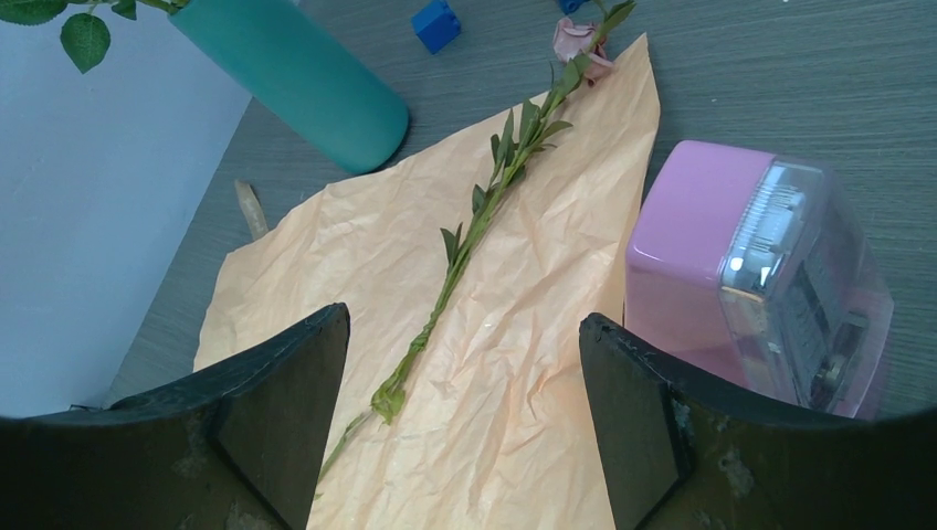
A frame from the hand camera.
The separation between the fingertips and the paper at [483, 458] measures 21.4 centimeters.
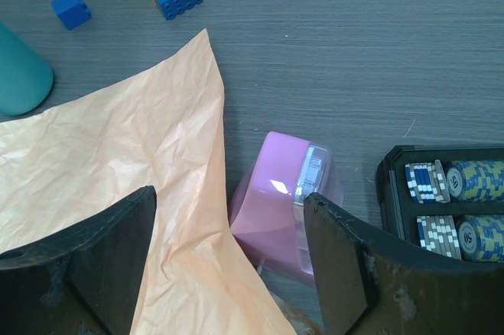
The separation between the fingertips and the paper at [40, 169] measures 37.1 centimeters.
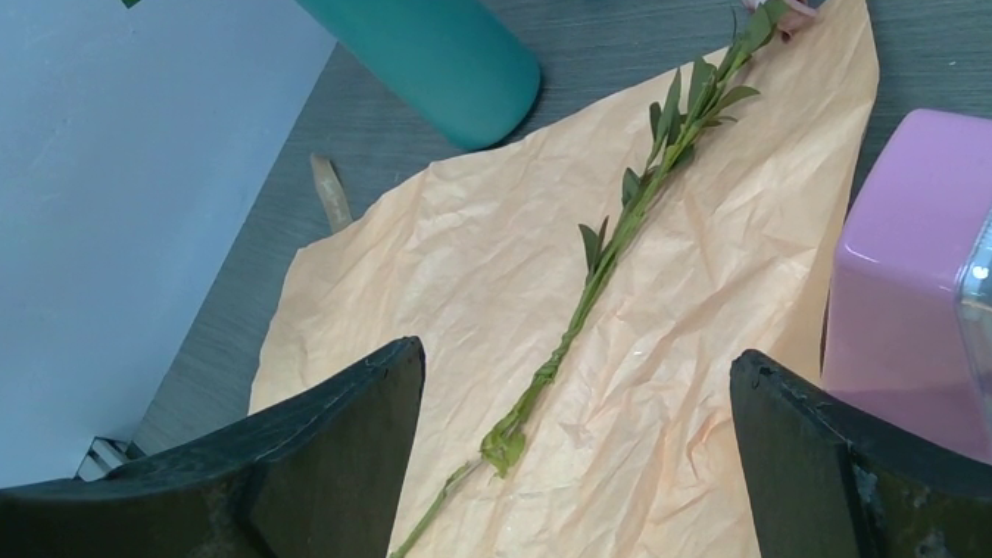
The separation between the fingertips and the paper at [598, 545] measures 22.6 centimeters.
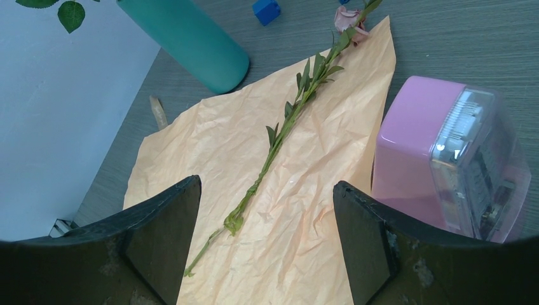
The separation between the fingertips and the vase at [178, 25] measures 35.0 centimeters.
